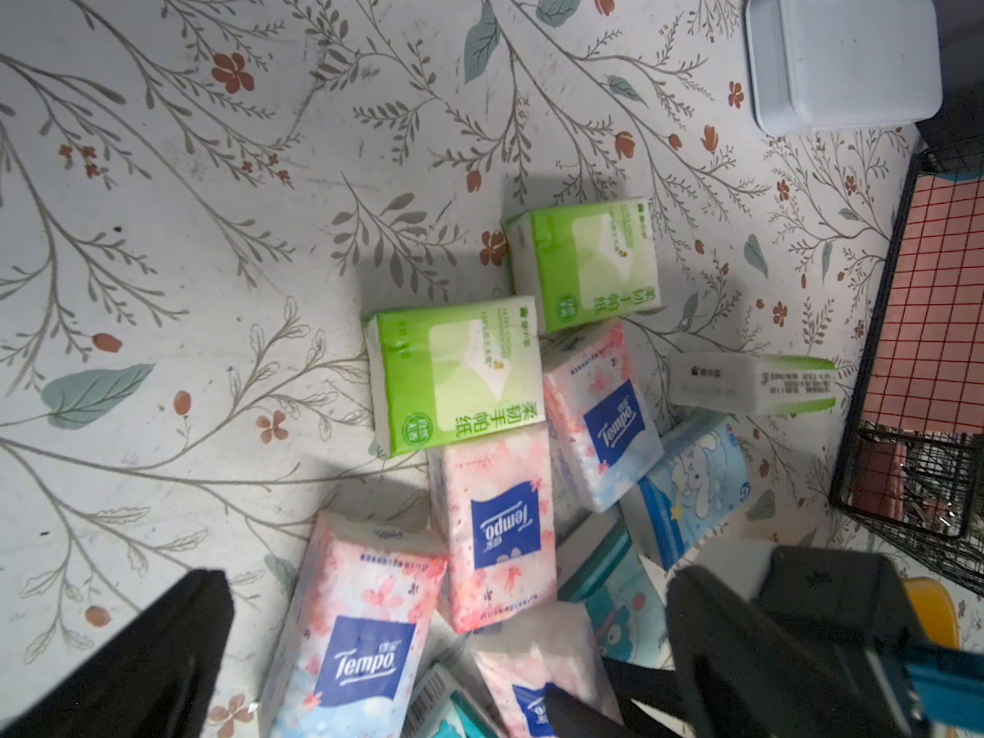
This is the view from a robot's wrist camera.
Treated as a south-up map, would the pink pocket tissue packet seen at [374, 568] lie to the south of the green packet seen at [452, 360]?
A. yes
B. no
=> B
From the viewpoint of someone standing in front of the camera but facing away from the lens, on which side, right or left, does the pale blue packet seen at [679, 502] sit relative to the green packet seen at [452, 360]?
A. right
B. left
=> A
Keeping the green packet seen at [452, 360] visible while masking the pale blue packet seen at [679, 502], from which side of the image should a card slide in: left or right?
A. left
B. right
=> B
